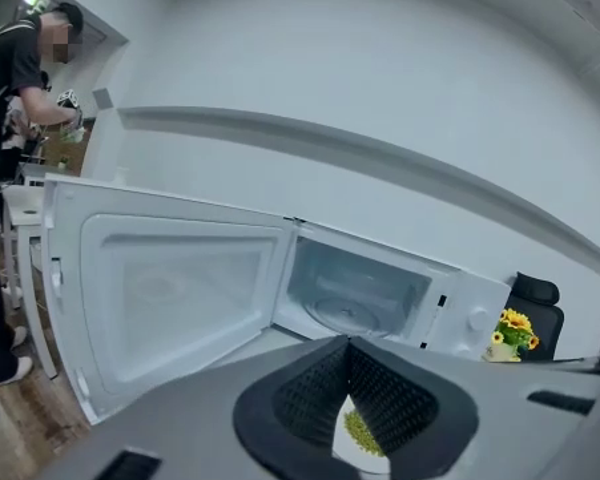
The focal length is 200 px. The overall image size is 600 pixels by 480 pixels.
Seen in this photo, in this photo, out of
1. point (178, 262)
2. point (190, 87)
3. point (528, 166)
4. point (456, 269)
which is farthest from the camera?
point (190, 87)

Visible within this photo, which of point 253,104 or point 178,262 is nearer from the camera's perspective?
point 178,262

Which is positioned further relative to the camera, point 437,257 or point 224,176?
point 224,176

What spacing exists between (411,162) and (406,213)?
298mm

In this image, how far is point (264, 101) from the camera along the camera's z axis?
1056 mm

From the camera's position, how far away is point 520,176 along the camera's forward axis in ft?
2.254

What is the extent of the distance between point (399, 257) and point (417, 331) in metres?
0.155

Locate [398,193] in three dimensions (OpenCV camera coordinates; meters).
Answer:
(0.548, -0.271, 1.027)

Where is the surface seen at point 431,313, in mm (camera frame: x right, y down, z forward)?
(242, 142, 312)

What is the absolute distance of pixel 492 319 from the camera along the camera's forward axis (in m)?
0.233

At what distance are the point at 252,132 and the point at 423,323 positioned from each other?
1383 mm

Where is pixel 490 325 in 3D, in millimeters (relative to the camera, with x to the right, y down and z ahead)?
(323, 155, 235)

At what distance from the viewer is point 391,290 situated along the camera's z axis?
580mm

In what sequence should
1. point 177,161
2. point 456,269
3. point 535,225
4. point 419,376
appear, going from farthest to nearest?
point 177,161, point 535,225, point 456,269, point 419,376

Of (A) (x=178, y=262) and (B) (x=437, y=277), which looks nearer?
(A) (x=178, y=262)

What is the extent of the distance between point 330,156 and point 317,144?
0.113m

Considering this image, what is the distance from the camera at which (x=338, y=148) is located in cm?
110.5

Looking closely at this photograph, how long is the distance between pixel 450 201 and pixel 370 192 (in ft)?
1.589

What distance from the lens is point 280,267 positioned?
1.339ft

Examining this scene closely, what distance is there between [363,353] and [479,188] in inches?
51.57

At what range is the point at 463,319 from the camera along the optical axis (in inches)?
10.16

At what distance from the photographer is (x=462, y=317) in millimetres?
260

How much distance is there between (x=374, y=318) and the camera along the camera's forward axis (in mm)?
500
